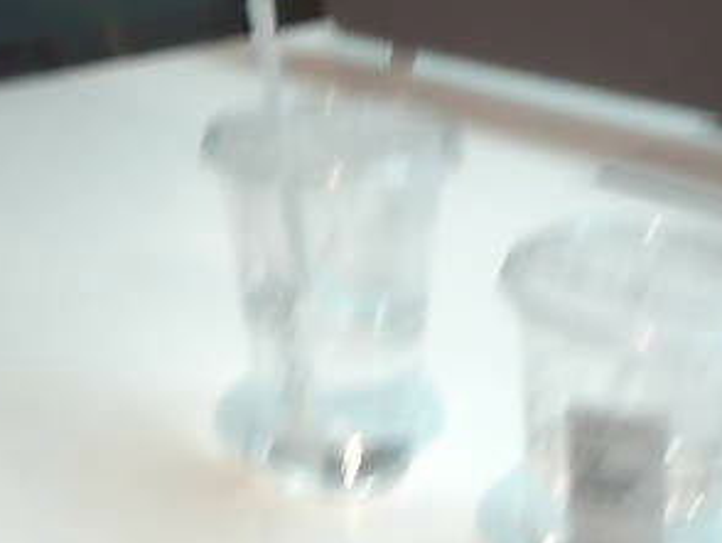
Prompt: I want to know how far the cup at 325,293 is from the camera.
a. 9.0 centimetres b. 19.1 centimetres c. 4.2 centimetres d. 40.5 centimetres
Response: d. 40.5 centimetres

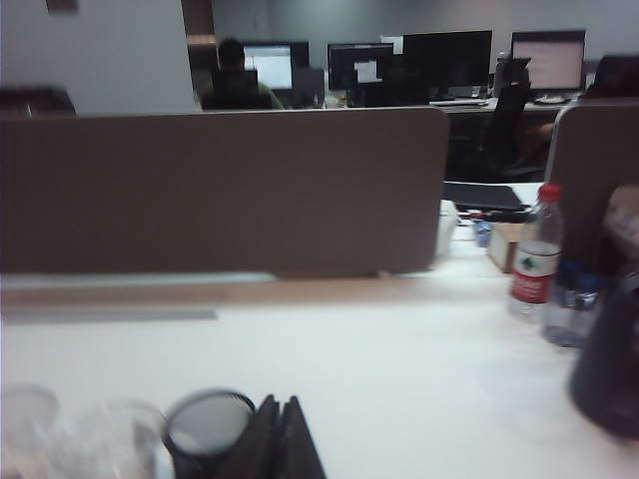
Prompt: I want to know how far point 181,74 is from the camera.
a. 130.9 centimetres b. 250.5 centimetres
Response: b. 250.5 centimetres

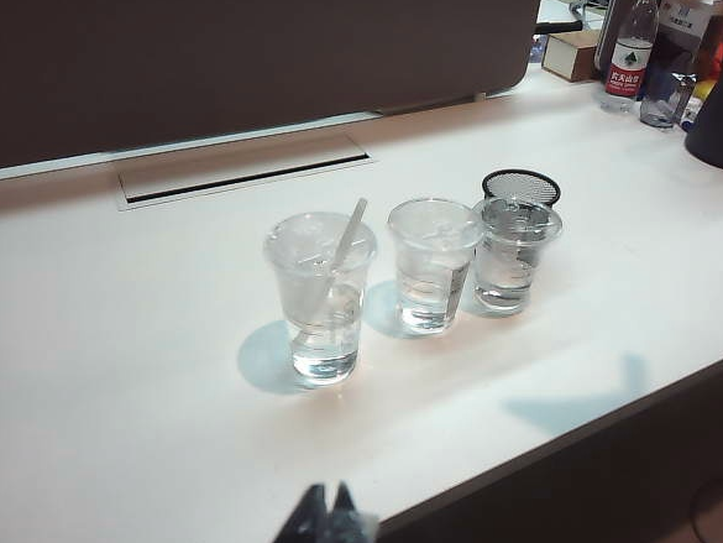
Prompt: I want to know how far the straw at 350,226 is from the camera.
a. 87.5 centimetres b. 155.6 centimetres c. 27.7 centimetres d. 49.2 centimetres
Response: d. 49.2 centimetres

